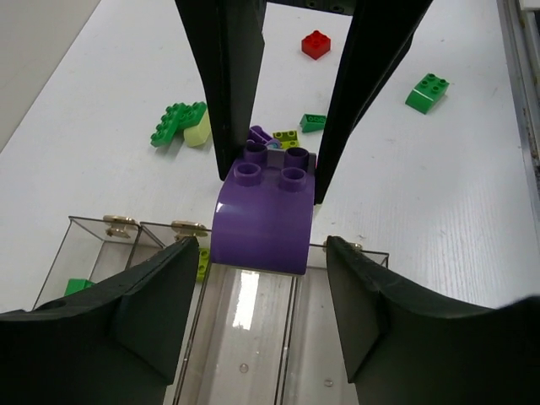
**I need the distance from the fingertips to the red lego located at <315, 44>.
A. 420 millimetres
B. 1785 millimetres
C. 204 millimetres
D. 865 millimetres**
A. 420 millimetres

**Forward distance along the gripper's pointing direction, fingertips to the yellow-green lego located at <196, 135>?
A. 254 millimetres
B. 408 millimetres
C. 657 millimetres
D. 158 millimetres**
A. 254 millimetres

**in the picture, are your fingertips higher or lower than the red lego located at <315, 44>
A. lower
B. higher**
A. lower

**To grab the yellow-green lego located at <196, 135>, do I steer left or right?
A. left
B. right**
A. left

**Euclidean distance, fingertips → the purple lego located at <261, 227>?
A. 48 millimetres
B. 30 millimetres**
A. 48 millimetres

